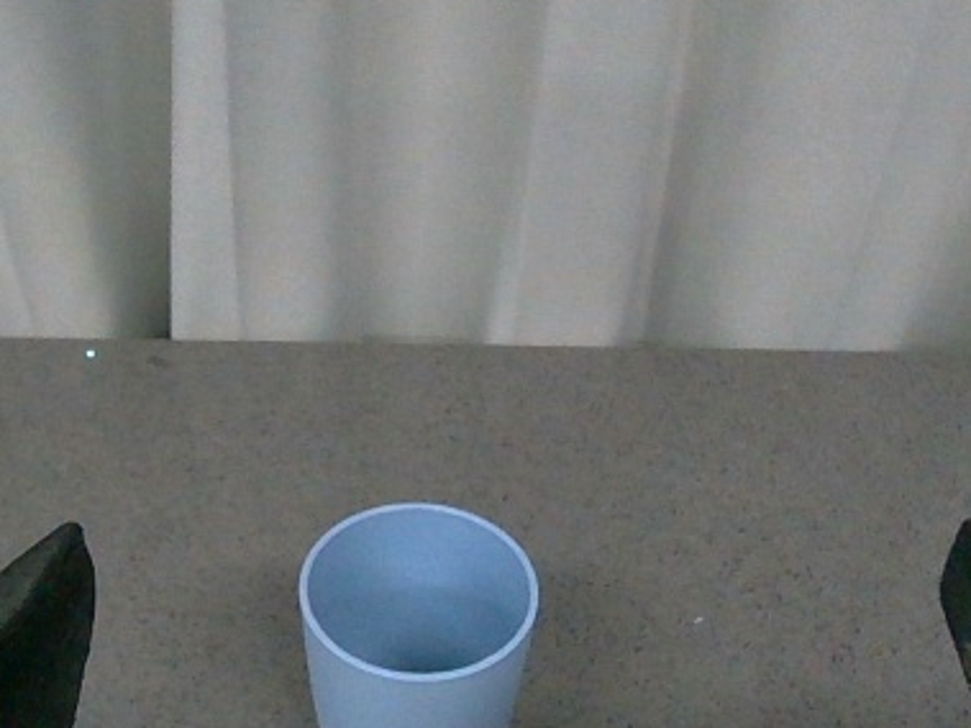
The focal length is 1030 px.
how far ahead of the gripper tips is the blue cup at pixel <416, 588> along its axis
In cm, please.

21.5

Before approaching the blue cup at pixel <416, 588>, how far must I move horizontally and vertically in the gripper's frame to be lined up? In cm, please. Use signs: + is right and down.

[-0.7, 20.6]

